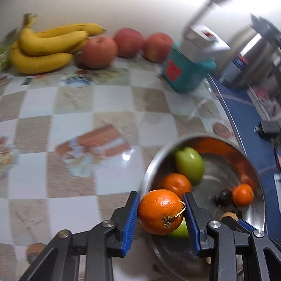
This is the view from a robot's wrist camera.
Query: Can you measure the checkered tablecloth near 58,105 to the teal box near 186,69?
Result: Somewhere around 230 millimeters.
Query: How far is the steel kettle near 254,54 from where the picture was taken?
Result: I'd estimate 288 millimeters.
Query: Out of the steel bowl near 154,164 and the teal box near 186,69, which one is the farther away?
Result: The teal box lies farther out.
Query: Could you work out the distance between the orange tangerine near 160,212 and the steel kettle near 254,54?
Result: 471 millimeters or so.
